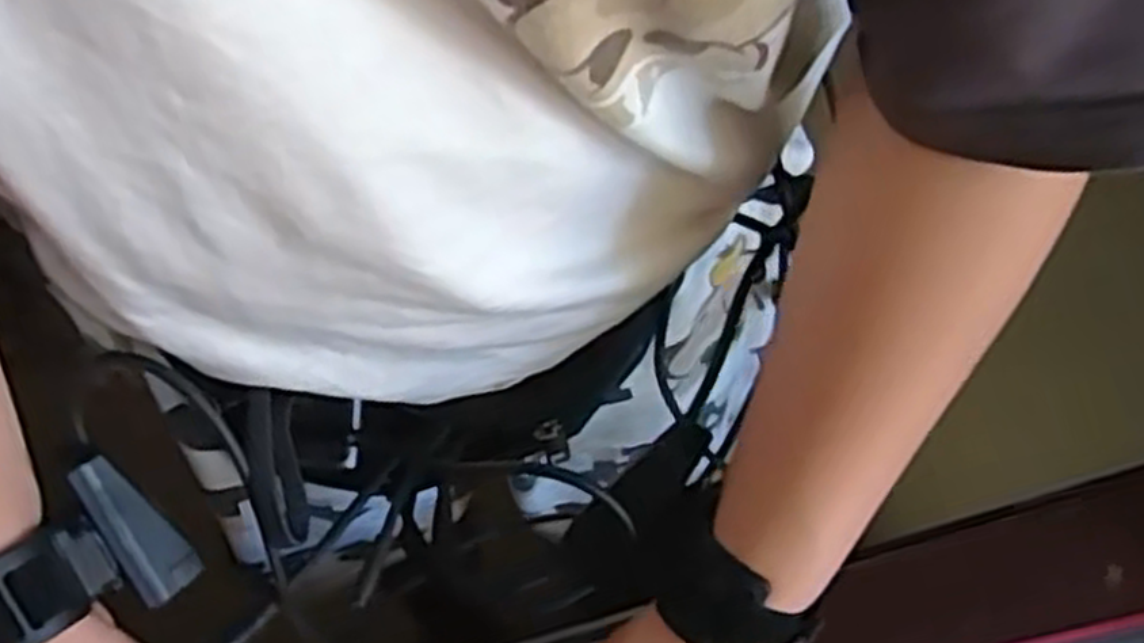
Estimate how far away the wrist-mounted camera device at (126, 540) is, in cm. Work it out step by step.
Edge pixels: (69, 471), (184, 590)
Physical span: about 6.5 cm
Apparent span = sqrt((184 - 69)^2 + (590 - 471)^2) = 165 px
Focal length: about 1070 px
Depth = focal length * physical span / apparent span = 1070 * 6.5 / 165 = 42.2 cm
